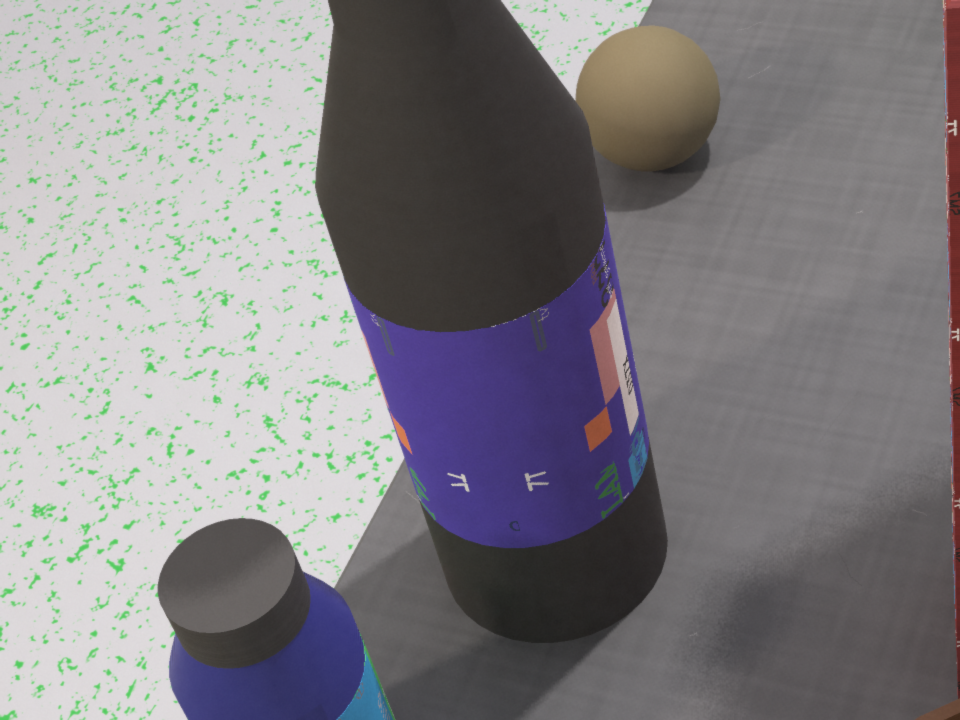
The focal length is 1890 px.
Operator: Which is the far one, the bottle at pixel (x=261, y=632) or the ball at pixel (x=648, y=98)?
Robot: Comparing the ball at pixel (x=648, y=98) and the bottle at pixel (x=261, y=632), the more distant object is the ball.
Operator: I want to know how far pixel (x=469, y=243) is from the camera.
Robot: From the viewpoint of this photo, pixel (x=469, y=243) is 38.2 centimetres away.
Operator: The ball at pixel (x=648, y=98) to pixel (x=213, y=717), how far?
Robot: Between the ball at pixel (x=648, y=98) and pixel (x=213, y=717), the distance is 24.7 centimetres.
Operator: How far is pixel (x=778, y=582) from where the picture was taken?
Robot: Along the camera's viewing axis, pixel (x=778, y=582) is 48.0 centimetres out.
